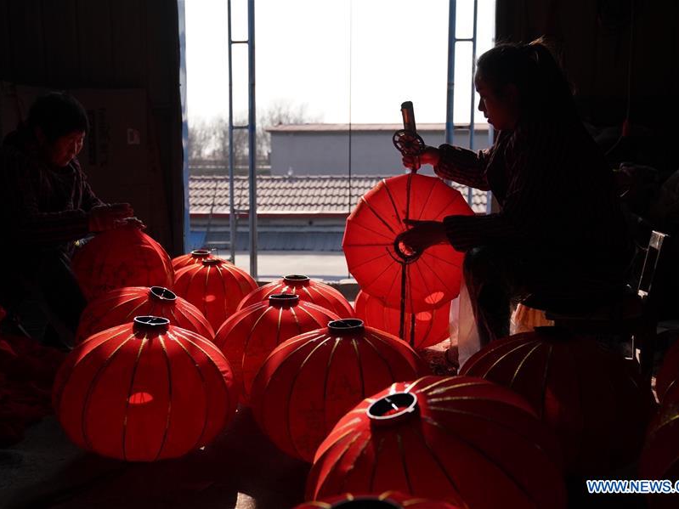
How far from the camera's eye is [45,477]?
2.25m

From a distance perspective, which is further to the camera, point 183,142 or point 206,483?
point 183,142

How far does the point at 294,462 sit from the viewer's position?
2.40 m

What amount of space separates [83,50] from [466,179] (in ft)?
13.2

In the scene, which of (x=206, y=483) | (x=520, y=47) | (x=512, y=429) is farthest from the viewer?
(x=520, y=47)

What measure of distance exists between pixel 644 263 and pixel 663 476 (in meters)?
1.58

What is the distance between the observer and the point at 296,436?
224 cm

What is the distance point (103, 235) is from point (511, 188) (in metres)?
2.02

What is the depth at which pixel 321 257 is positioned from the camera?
12156 millimetres

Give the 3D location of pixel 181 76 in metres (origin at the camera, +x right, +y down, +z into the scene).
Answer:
(-1.31, -1.48, 5.78)

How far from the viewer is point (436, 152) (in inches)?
129

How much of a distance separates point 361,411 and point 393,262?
158 cm

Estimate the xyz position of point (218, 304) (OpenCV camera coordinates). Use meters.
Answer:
(-0.60, 0.25, 3.50)

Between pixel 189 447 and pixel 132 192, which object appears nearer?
pixel 189 447

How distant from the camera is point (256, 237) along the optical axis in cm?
626

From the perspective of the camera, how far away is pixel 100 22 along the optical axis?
19.1ft

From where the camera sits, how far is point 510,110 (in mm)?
2679

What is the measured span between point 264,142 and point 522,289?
22.5m

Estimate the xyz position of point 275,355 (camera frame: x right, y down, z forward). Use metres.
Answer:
(-0.22, 0.35, 2.39)

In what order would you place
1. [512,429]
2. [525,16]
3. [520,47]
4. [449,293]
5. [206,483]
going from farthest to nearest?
[525,16] > [449,293] > [520,47] > [206,483] > [512,429]

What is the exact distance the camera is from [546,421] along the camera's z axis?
6.98 feet

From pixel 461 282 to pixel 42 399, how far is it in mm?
1820

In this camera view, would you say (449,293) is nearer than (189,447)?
No
